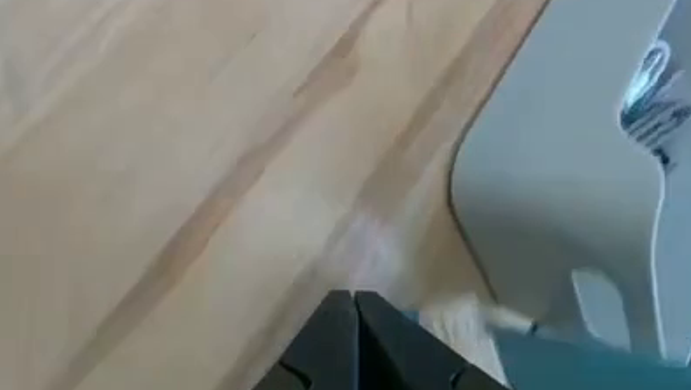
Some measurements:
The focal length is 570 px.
Q1. How far away does the surface at (358, 108) sit from the point where this was shot?
(A) 62 cm (B) 19 cm (C) 110 cm (D) 34 cm
A1. (B) 19 cm

Q2. Estimate how far from the lens the grey tray located at (626, 153) is.
(A) 3 cm (B) 5 cm (C) 20 cm (D) 10 cm
A2. (C) 20 cm

Q3. what depth is the surface at (616, 36) at
(A) 251 cm (B) 24 cm (C) 115 cm (D) 53 cm
A3. (B) 24 cm

Q4. Please identify which of the surface at (595, 253) and the surface at (388, 366) is nearest the camera.
(A) the surface at (595, 253) (B) the surface at (388, 366)
A4. (B) the surface at (388, 366)

Q5. How far does the camera sit from the surface at (662, 271)?
(A) 15 cm (B) 31 cm
A5. (B) 31 cm

Q6. What's the spatial distance between the surface at (595, 253) and the grey tray located at (626, 153)?
(A) 2 cm (B) 8 cm (C) 4 cm
A6. (C) 4 cm

